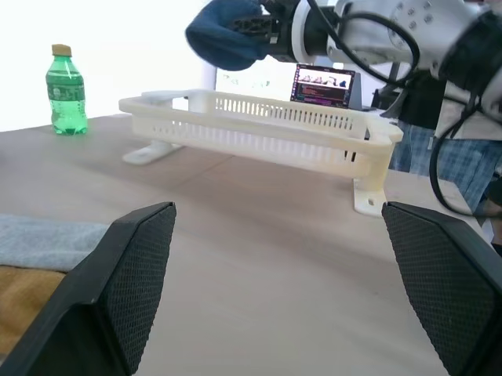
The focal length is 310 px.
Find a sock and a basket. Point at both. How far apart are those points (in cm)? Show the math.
Sock: at (227, 35), depth ≈ 28.8 cm
Basket: at (267, 129), depth ≈ 34.9 cm
Gap in the image plane ≈ 8.7 cm
Depth gap = 34.9 - 28.8 = 6.1 cm
Straight-line distance = √(gap in the image plane² + depth gap²) = √(8.7² + 6.1²) = 10.6 cm
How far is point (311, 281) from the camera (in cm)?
26.5
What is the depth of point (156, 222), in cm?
8.4
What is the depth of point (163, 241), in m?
0.090
